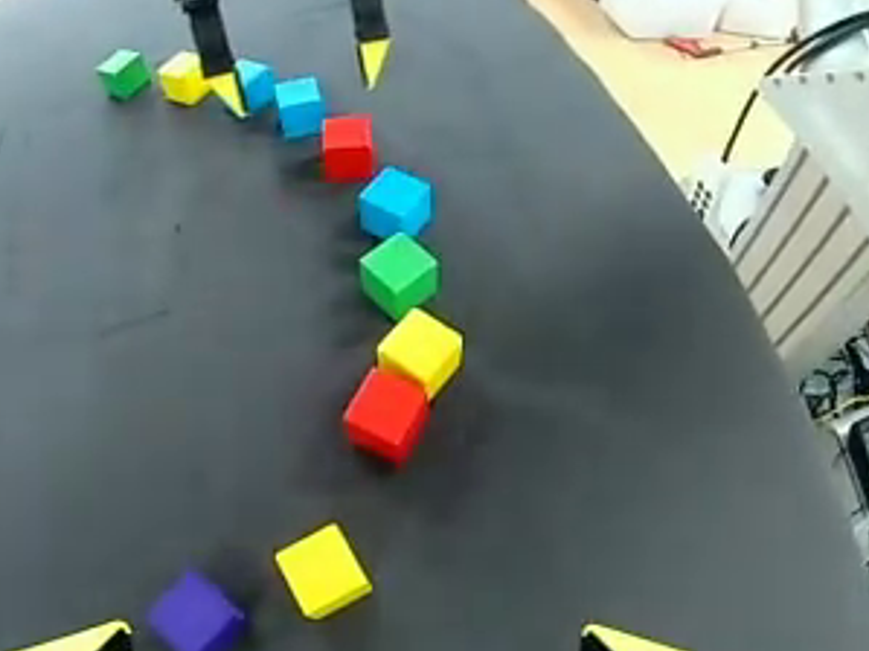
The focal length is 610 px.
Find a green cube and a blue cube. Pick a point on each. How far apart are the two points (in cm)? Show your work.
Green cube: at (399, 274), depth ~ 31.2 cm
Blue cube: at (399, 201), depth ~ 33.1 cm
Offset across the image ~ 4.7 cm
Depth offset = 33.1 - 31.2 = 1.9 cm
Straight-line distance = sqrt(offset across the image**2 + depth offset**2) = sqrt(4.7**2 + 1.9**2) = 5.1 cm
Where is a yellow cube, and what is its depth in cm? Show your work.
Position in the image: (321, 571)
Edge pixels: (304, 538), (342, 609)
Size in the image = sqrt((342 - 304)**2 + (609 - 538)**2) = 81 px
Real size ~ 3.6 cm
Distance = focal length * real size / size in the image = 610 * 3.6 / 81 = 27.1 cm
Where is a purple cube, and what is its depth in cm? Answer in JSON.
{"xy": [199, 623], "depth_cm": 25.3}
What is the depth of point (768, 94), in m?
0.466
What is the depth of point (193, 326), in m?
0.348
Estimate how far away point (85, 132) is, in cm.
44.1
